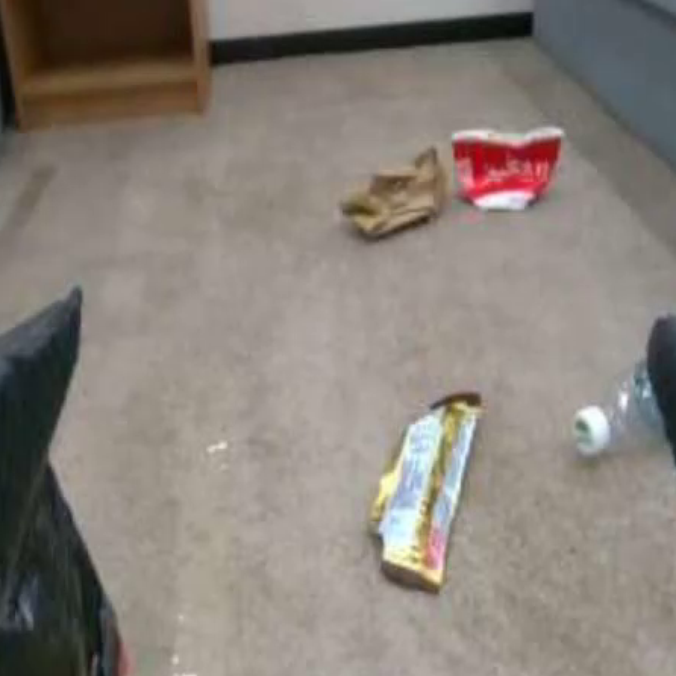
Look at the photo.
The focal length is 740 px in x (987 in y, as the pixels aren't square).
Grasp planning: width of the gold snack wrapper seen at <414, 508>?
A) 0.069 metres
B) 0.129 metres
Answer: A)
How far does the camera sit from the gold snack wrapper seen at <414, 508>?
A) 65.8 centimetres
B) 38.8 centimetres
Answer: A)
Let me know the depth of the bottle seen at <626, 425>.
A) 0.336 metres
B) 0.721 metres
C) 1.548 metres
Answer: B)
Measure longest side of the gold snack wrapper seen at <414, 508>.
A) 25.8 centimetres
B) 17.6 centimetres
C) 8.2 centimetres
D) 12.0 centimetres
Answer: B)
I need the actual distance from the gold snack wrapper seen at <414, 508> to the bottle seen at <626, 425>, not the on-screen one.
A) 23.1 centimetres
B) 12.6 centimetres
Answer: A)
